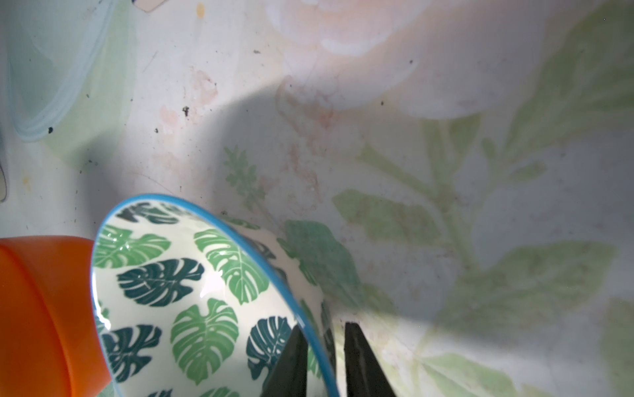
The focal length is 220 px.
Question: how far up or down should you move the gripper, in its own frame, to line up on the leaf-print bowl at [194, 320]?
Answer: 2.5 cm down

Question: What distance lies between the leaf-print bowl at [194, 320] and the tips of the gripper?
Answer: 8.1 cm

